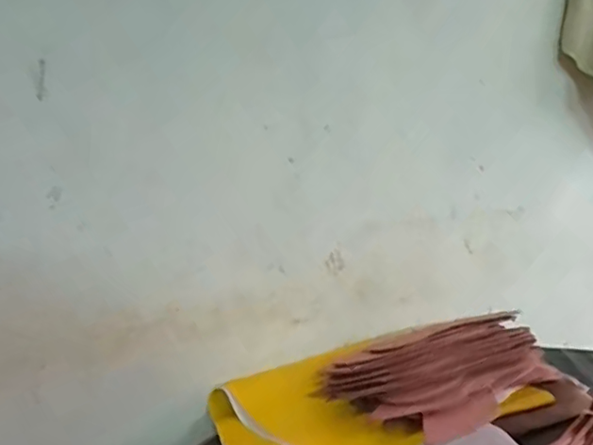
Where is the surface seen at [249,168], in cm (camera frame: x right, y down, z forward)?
(-4.8, -5.5, 58.8)

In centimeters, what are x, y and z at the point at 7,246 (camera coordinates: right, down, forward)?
(-24.0, 2.0, 49.6)

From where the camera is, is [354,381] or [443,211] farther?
[443,211]

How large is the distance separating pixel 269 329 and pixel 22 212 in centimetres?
28.1

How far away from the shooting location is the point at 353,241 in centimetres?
67.8

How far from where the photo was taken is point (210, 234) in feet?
1.92

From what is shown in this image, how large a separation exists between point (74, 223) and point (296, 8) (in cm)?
30.4

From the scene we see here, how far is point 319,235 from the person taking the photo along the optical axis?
647mm

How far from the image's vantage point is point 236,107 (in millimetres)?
580

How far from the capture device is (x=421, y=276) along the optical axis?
0.74 metres

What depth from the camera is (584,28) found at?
0.78m

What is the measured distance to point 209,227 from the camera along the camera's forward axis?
58.3cm

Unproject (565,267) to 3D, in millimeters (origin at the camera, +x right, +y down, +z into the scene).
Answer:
(441, 74, 917)

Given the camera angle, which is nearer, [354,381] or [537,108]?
[354,381]

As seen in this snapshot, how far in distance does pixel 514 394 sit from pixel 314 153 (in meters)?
0.36

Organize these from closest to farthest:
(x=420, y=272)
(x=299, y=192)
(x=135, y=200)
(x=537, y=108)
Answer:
(x=135, y=200) < (x=299, y=192) < (x=420, y=272) < (x=537, y=108)

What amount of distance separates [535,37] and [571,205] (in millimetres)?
283

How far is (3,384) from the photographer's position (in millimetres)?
534

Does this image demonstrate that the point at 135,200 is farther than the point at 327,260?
No

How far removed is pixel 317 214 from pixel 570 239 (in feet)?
1.65

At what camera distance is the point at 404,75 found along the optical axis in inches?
29.05

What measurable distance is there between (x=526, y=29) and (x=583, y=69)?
109mm

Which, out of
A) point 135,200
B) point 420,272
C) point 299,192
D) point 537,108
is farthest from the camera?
point 537,108
